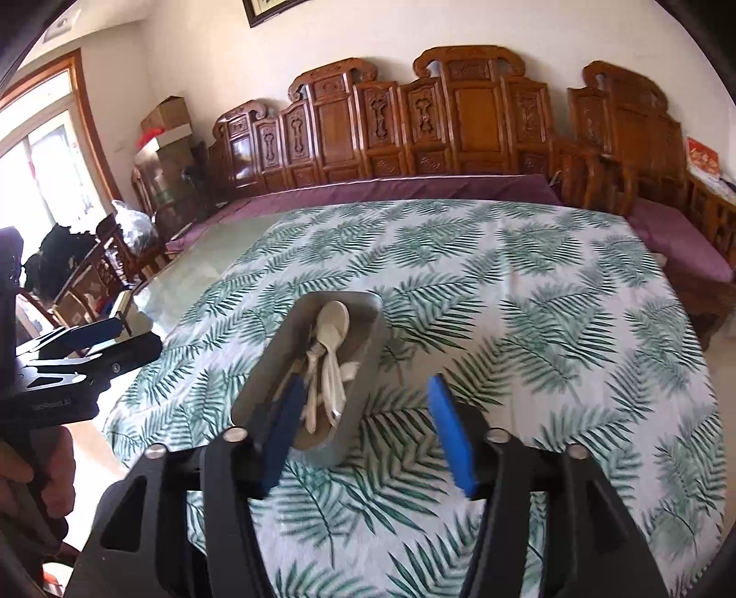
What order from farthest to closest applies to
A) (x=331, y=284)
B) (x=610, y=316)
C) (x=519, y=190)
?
(x=519, y=190), (x=331, y=284), (x=610, y=316)

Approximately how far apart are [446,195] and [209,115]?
179.6 cm

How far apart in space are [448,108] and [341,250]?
3.268 feet

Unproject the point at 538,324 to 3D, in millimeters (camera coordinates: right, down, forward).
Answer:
(227, 18, 324)

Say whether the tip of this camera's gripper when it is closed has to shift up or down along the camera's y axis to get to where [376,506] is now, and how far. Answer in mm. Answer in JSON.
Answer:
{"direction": "down", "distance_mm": 141}

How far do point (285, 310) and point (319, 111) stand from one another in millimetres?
1311

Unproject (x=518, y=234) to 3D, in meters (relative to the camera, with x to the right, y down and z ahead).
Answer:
(0.299, -0.150, 0.487)

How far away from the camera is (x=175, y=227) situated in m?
1.50

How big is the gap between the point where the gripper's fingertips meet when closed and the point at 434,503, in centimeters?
16.6

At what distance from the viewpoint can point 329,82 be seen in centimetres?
110.5

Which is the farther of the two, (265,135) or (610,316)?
(265,135)

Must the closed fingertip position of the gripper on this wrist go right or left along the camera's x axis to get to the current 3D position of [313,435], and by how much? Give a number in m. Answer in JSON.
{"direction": "left", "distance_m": 0.059}

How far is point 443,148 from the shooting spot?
1112mm

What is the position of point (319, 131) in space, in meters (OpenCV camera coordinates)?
(-0.254, -0.961, 1.287)

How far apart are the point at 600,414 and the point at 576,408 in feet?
0.11

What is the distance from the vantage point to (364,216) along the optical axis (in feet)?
2.20

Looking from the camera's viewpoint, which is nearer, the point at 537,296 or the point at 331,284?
the point at 537,296

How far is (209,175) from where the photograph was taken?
1673 millimetres

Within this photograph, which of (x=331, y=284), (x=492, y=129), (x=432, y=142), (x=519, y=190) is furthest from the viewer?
(x=432, y=142)

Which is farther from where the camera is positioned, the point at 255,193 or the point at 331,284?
the point at 255,193

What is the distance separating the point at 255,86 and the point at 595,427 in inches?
80.18

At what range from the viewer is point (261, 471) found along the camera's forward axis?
2.85 inches

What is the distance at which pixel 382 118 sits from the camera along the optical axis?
1140 mm

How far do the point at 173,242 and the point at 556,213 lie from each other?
1.82 m

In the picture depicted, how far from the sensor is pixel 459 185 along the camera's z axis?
1.00m

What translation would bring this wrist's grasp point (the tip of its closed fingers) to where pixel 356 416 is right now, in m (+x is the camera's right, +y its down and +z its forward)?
(-0.011, 0.071, 0.142)

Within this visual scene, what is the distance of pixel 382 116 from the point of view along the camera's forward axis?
1136mm
